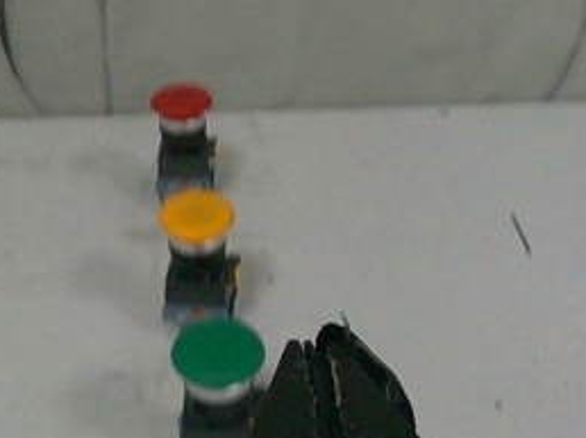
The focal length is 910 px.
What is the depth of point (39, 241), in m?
0.561
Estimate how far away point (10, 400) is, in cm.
45.0
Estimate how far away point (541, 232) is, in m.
0.553
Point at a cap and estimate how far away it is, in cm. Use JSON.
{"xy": [182, 100], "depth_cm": 55.5}
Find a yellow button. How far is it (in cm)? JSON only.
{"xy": [196, 214], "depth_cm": 45.7}
